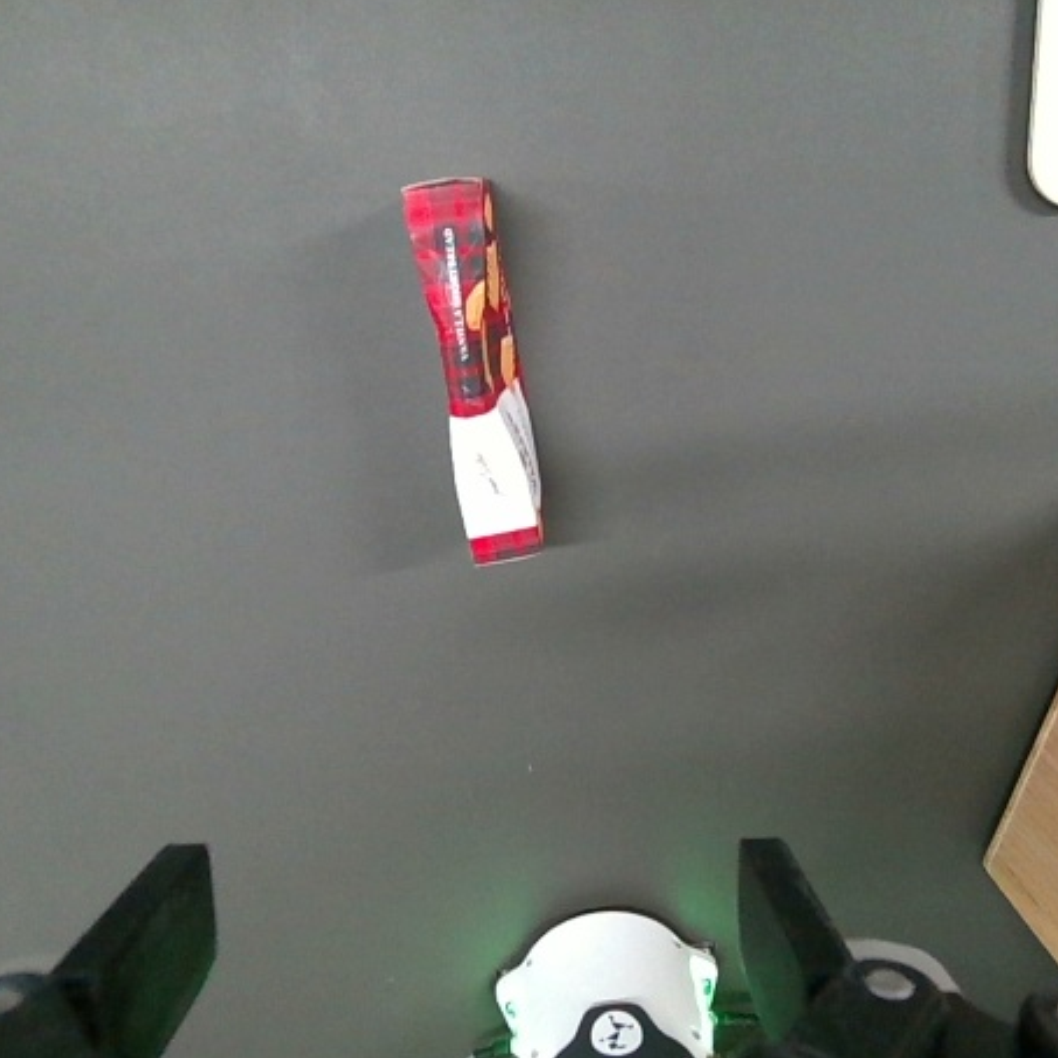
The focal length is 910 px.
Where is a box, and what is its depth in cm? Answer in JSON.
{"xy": [481, 371], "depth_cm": 49.1}
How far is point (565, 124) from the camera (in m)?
0.542
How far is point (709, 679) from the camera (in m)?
0.667
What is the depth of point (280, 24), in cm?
51.3
